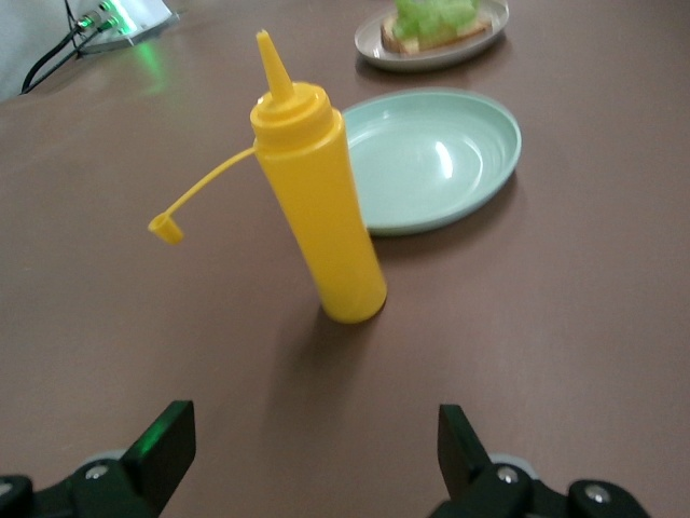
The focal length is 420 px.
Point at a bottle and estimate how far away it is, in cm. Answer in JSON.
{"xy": [300, 145], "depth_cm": 18.4}
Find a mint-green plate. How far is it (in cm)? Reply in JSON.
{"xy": [435, 151], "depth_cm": 38.3}
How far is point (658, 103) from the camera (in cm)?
37.0
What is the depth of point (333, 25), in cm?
69.3
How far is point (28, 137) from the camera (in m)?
0.657
